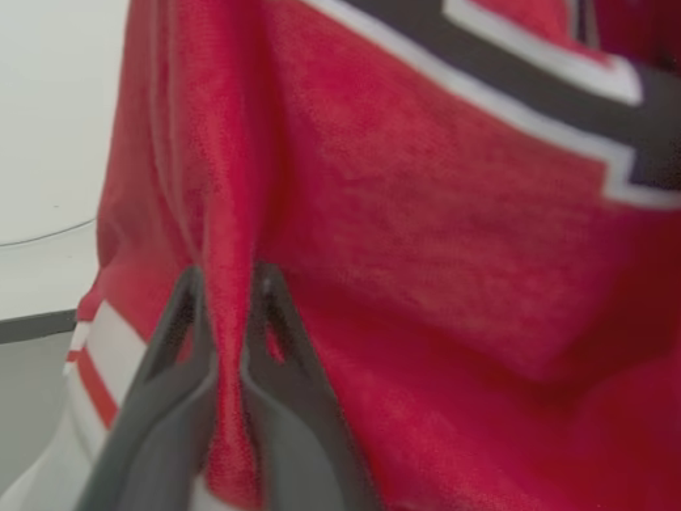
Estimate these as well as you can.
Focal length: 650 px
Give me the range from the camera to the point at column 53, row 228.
~99.1 cm
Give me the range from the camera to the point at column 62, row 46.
~86.3 cm
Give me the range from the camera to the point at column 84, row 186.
~97.1 cm
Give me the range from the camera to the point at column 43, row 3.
~82.8 cm
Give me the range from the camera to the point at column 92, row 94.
~90.9 cm
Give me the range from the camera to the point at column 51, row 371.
~96.6 cm
